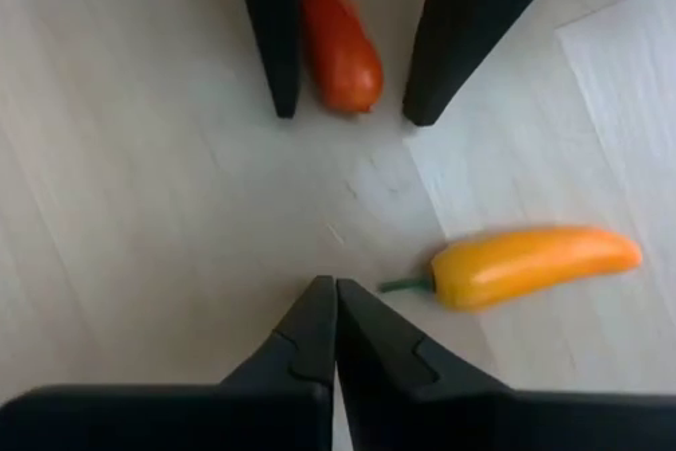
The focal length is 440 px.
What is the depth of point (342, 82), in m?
0.10
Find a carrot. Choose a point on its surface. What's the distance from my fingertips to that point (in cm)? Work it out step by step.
Where the fingertips would meet: at (339, 294), depth: about 10.9 cm
Carrot: at (341, 50), depth: about 10.5 cm
Forward = object depth - fingertip depth = 10.5 - 10.9 = -0.4 cm
Right of the fingertips: about 0.0 cm
Down from the fingertips: about -5.9 cm
Straight-line distance = sqrt(forward^2 + right^2 + down^2) = sqrt((-0.4)^2 + 0.0^2 + (-5.9)^2) = 5.9 cm
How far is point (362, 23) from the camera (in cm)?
11.1
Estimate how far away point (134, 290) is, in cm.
11.2
